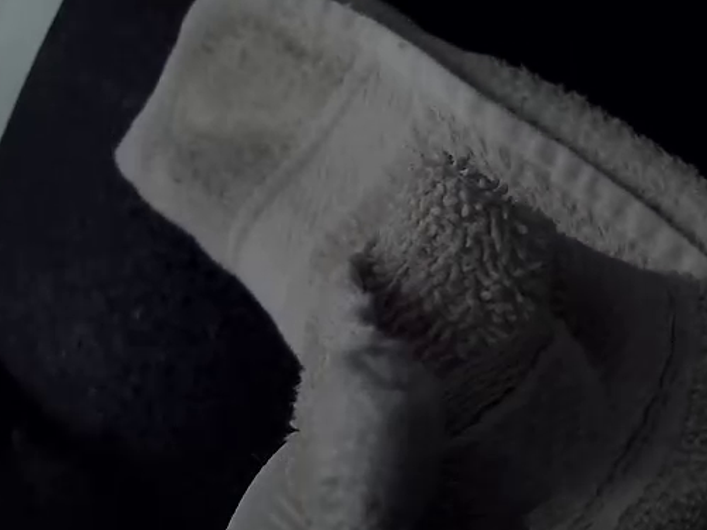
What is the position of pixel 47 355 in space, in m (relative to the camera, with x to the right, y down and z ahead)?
(-0.146, 0.042, 0.344)

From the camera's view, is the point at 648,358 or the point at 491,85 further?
the point at 491,85

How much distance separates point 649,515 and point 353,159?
0.378 ft

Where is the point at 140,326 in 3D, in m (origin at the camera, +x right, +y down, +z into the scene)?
(-0.082, 0.023, 0.292)

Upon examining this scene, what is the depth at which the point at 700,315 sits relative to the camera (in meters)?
0.139

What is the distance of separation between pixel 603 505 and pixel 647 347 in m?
0.031

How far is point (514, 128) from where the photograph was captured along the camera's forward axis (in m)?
0.181

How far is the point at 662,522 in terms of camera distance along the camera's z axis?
0.422ft

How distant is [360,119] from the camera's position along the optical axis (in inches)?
7.95

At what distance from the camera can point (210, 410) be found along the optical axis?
10.06 inches

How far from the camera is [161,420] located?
0.897 ft

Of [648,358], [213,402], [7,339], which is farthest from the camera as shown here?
[7,339]

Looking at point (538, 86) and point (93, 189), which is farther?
point (93, 189)

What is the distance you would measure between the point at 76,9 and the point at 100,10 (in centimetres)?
3.6

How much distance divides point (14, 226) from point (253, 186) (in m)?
0.239

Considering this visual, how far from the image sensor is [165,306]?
0.927 ft

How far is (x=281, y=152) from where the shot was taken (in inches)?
8.51
